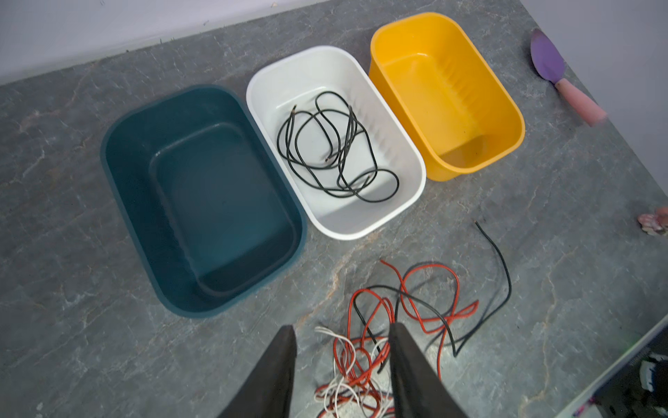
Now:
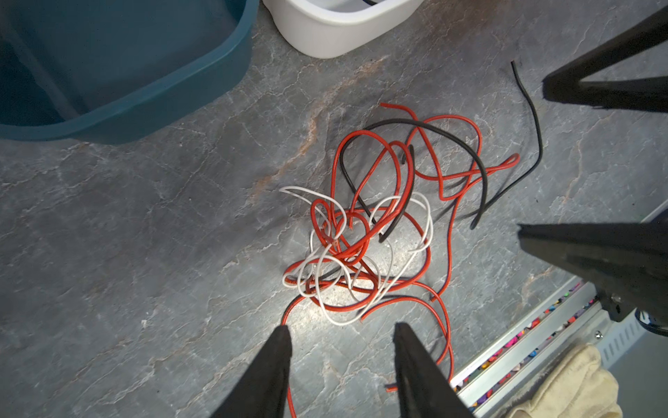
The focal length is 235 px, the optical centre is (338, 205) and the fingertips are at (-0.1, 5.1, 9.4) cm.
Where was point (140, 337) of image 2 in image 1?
out of view
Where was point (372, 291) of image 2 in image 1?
[376, 409]
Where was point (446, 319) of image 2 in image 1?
out of view
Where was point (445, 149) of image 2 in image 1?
[432, 288]
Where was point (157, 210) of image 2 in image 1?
[238, 340]
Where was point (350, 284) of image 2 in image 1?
[360, 403]
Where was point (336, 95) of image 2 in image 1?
[351, 256]
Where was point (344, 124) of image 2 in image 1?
[357, 275]
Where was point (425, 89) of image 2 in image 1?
[412, 246]
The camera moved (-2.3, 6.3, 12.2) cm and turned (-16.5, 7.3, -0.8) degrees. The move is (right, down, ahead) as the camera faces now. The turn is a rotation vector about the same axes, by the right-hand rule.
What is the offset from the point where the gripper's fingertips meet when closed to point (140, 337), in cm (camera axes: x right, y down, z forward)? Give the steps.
In image 1: out of view, so can't triangulate
Estimated depth: about 17.7 cm
Right of the camera: about -15.0 cm
Down from the camera: about 9.3 cm
From the fingertips = (right, down, depth) - fingertips = (-15.0, 9.3, 17.7) - (-0.1, 5.1, 9.4) = (-14.9, 4.2, 8.3) cm
Between the fingers? no
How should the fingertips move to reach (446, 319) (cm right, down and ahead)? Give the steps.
In image 1: out of view, so can't triangulate
Estimated depth: about 23.1 cm
Right of the camera: about 10.6 cm
Down from the camera: about 10.5 cm
From the fingertips = (right, down, depth) - fingertips = (10.6, 10.5, 23.1) - (-0.1, 5.1, 9.4) = (10.7, 5.4, 13.7) cm
Between the fingers? no
